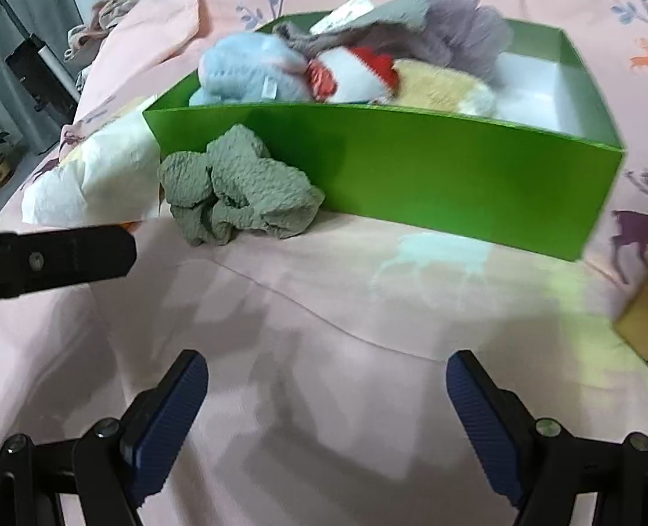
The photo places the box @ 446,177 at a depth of 151 millimetres.
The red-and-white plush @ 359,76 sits 177 millimetres from the camera.
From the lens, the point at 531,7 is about 331 millimetres away.
